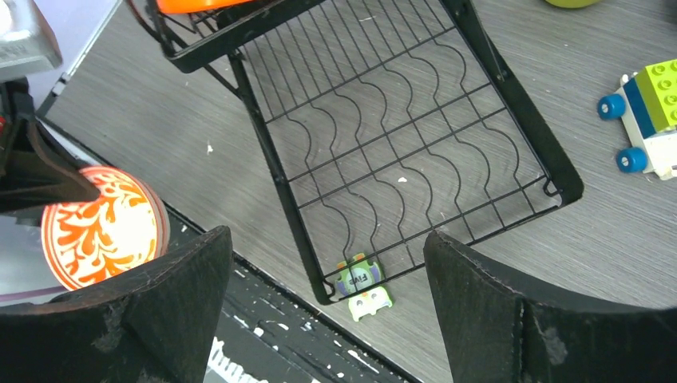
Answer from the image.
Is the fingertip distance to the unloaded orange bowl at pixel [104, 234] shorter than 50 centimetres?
Yes
